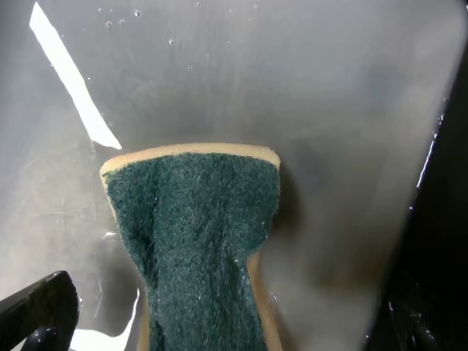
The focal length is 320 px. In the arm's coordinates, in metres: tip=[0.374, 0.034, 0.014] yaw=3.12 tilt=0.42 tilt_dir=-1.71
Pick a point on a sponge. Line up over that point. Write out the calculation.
Sponge: pixel (192, 191)
Going straight down, the gripper lands at: (230, 288)
Offset right in the picture ≈ -0.011 m
Offset up in the picture ≈ 0.030 m
Picture right, in the arm's axes = (cos(yaw), sin(yaw)) = (cos(3.12), sin(3.12)) = (-1.000, 0.022)
Picture up, in the arm's axes = (-sin(yaw), cos(yaw)) = (-0.022, -1.000)
Move = offset right · picture right + offset up · picture up = -0.011 · (-1.000, 0.022) + 0.030 · (-0.022, -1.000) = (0.010, -0.030) m
Target = tip + move = (0.374, 0.034) + (0.010, -0.030) = (0.384, 0.004) m
Distance to move = √(0.010² + (-0.030)²) = 0.032 m
Already lined up (within 0.02 m)? 0.032 ≥ 0.02, so no
